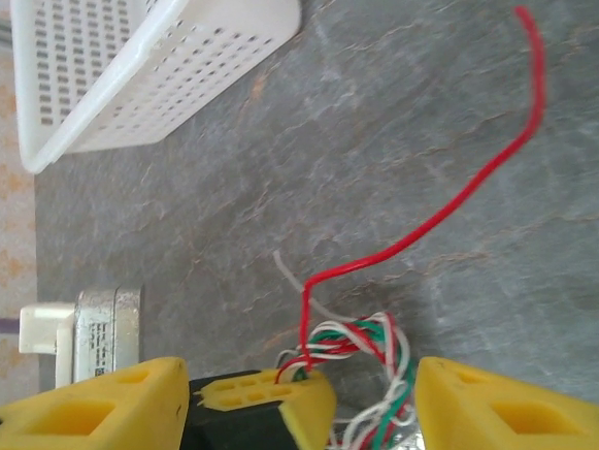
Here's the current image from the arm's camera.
The camera's distance to pixel (8, 311) comes out to twenty-five inches.
From the look of it, pixel (425, 351) is eight inches from the camera.
For pixel (319, 398) versus pixel (177, 279), closer to the camera is pixel (319, 398).
Between pixel (136, 311) and pixel (205, 336), the greater distance from the camera belongs to pixel (205, 336).
The estimated distance from pixel (205, 336) to pixel (425, 351) is seven inches.
